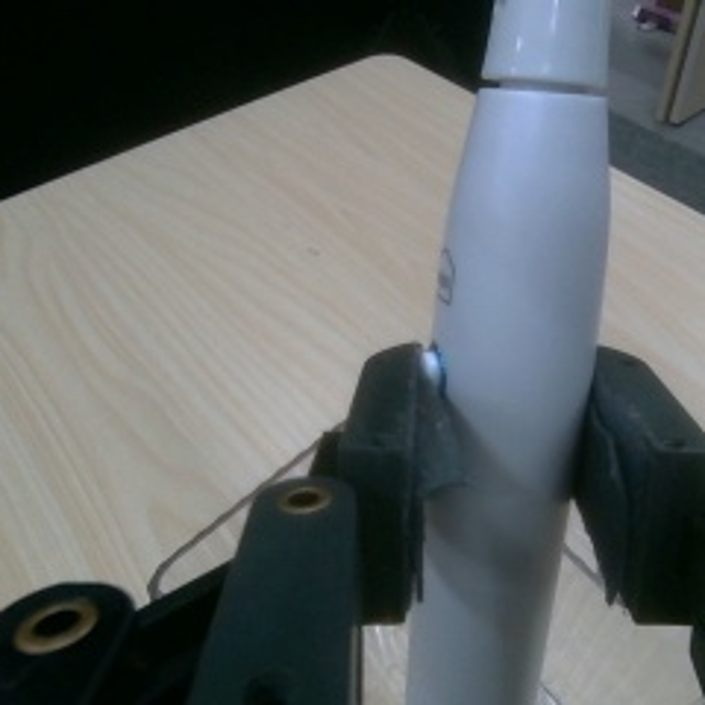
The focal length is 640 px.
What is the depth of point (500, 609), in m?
0.10
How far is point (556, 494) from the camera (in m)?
0.09
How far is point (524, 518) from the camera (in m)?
0.09
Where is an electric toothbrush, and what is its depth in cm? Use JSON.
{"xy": [524, 295], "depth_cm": 8.3}
